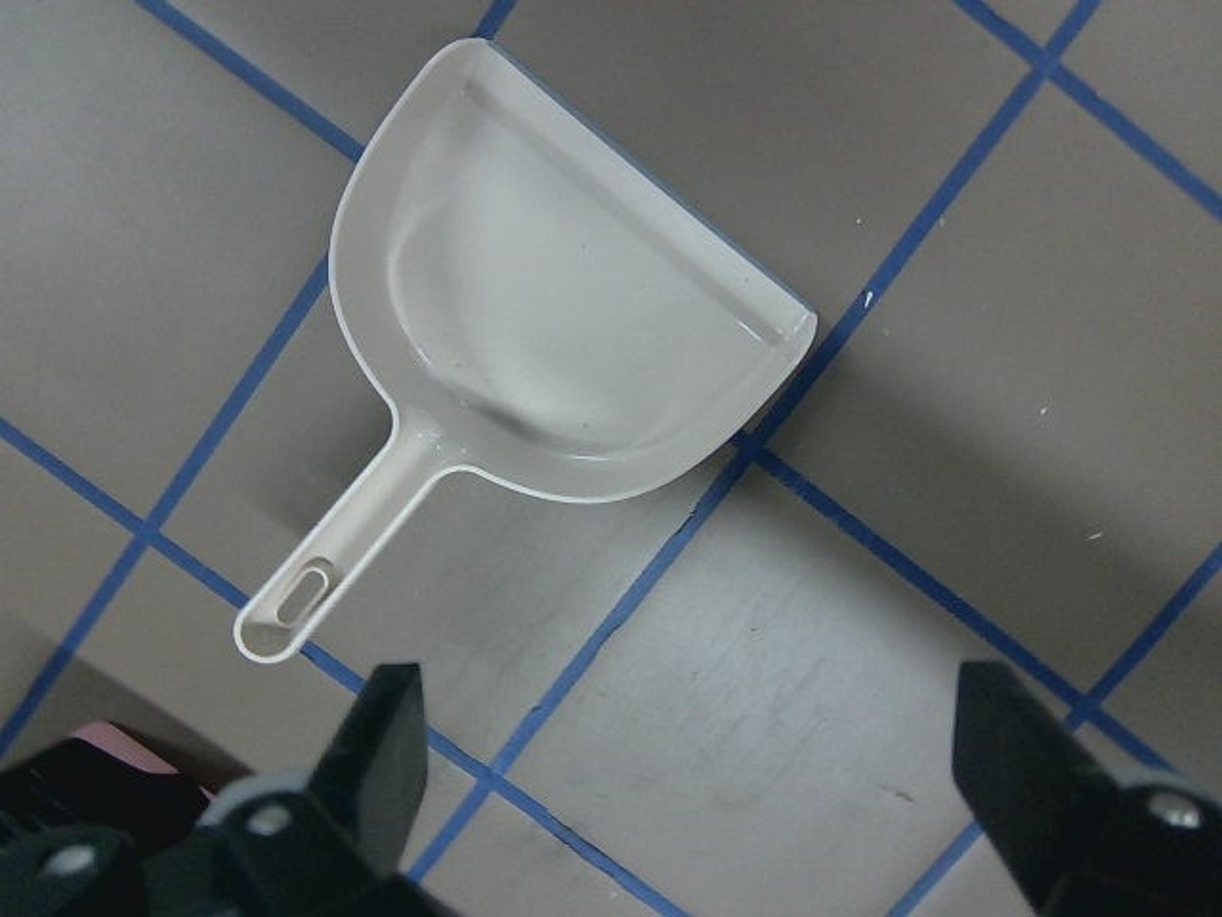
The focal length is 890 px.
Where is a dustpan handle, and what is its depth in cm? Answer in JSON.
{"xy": [302, 591], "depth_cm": 40.8}
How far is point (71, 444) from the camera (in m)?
0.485
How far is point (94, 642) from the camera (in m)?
0.501
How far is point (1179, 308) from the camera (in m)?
0.458
